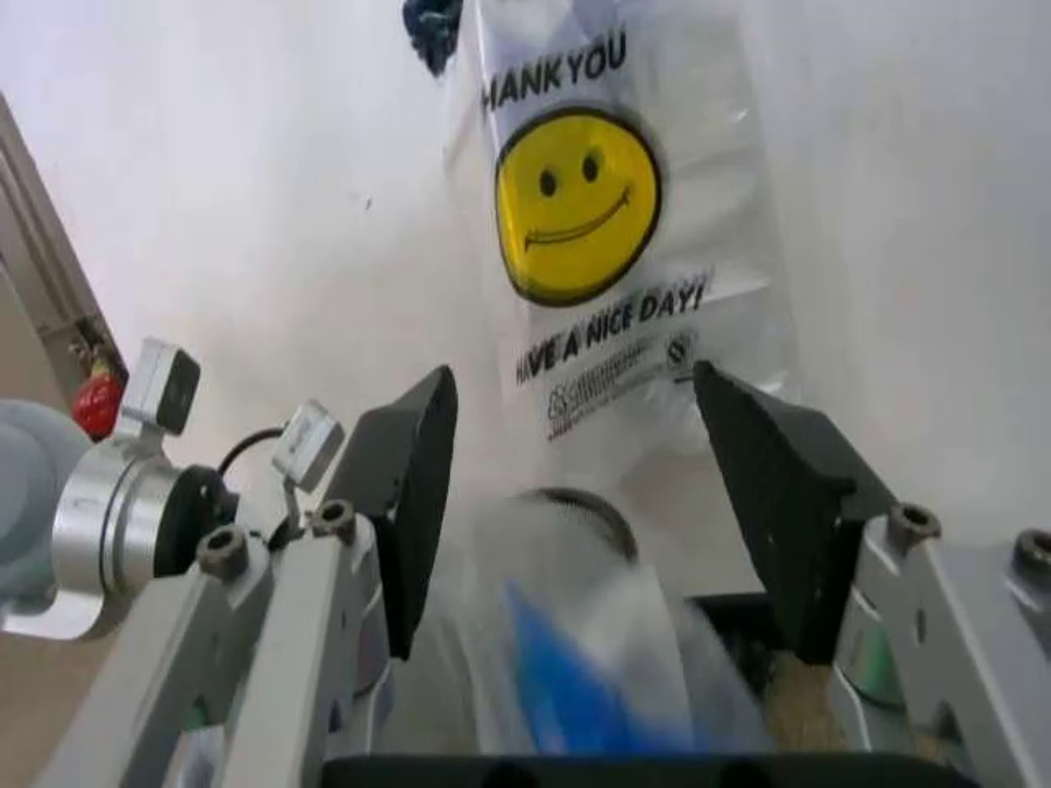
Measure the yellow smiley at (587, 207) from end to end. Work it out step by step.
True size ≈ 13.8 cm
Endpoints: (496, 207), (659, 207)
Size in the image = 659 - 496 = 163 px
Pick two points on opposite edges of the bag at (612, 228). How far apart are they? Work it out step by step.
True size ≈ 24.3 cm
Endpoints: (476, 251), (767, 203)
Size in the image = √((767 - 476)² + (251 - 203)²) = 295 px
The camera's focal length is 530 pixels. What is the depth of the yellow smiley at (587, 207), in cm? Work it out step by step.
Distance = focal length × true size / size in the image = 530 × 13.8 / 163 = 44.9 cm
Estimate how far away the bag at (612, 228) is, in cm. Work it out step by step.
Distance = focal length × true size / size in the image = 530 × 24.3 / 295 = 43.7 cm
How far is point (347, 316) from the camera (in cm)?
62.9
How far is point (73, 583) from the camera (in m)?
0.320
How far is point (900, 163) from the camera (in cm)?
38.6
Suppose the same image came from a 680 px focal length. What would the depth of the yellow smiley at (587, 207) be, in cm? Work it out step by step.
Distance = focal length × true size / size in the image = 680 × 13.8 / 163 = 57.6 cm
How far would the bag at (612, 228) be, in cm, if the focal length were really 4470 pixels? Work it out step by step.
Distance = focal length × true size / size in the image = 4470 × 24.3 / 295 = 368.2 cm
